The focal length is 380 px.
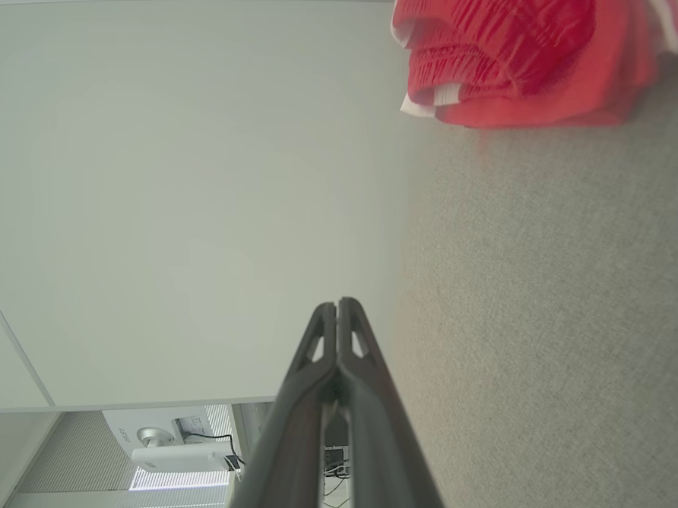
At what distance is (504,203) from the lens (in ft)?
0.76

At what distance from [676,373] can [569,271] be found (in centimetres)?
6.1

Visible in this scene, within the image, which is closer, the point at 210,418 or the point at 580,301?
the point at 580,301

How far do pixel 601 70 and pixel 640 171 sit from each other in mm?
42

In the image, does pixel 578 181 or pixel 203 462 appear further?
pixel 203 462

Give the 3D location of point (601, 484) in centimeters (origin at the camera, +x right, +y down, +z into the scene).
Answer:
(12.6, 11.1, 16.9)

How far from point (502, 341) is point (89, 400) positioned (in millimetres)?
1008

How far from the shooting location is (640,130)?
143mm

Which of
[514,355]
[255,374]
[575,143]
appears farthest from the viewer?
[255,374]

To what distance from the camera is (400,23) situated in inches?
8.17

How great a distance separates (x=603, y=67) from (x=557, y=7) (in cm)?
2.9

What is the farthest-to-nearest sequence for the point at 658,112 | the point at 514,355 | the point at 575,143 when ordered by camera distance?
the point at 514,355
the point at 575,143
the point at 658,112

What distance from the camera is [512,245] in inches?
8.85

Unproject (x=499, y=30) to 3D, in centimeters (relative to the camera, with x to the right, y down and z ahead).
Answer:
(6.1, -8.5, 14.6)

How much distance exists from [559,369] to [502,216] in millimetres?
95

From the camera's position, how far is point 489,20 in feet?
0.48

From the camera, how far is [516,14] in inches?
5.58

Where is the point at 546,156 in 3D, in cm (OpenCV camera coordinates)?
(10.5, -5.0, 19.2)

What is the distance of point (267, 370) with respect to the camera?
35.56 inches

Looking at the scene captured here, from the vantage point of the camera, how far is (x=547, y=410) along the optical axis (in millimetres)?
202

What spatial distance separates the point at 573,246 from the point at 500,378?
112 millimetres

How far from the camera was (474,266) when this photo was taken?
273mm
